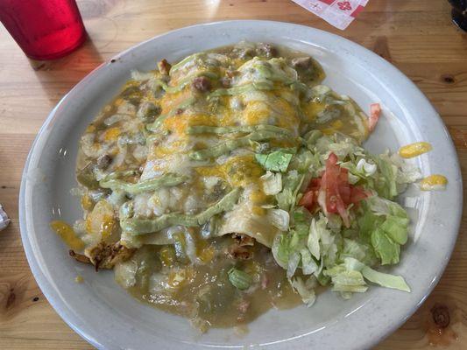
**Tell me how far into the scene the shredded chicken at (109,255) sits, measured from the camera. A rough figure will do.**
17 in

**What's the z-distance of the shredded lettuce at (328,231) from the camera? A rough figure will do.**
16 in

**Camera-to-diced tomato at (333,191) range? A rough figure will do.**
16 in

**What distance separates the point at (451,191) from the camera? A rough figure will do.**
16 in

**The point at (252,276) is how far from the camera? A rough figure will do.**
16 in

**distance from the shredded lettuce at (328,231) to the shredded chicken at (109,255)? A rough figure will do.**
6 in

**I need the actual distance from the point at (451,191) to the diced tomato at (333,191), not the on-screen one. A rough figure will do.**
3 in

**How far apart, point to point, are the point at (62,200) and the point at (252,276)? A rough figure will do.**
6 in

